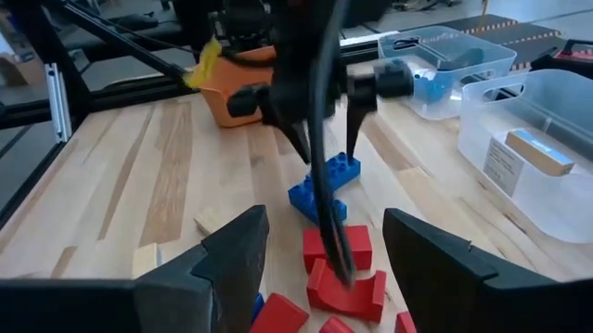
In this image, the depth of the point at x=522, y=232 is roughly 28.8 cm.
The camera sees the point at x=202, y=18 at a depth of 88.2 cm.
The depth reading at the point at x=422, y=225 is 8.9 cm.
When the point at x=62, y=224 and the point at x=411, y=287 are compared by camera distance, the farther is the point at x=62, y=224.
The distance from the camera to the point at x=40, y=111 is 62.6 cm.
